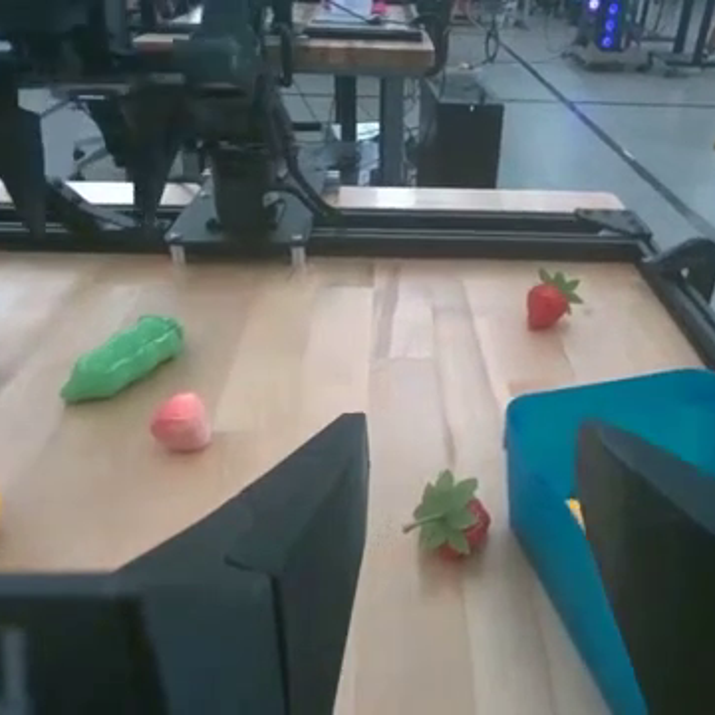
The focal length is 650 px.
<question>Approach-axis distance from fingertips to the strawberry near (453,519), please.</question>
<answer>Roughly 0.165 metres.</answer>
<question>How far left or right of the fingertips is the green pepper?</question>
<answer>For the green pepper: 0.185 metres left.</answer>
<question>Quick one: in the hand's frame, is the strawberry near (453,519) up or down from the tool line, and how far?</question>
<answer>Move 0.126 metres down.</answer>
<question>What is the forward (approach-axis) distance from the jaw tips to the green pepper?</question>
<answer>Close to 0.303 metres.</answer>
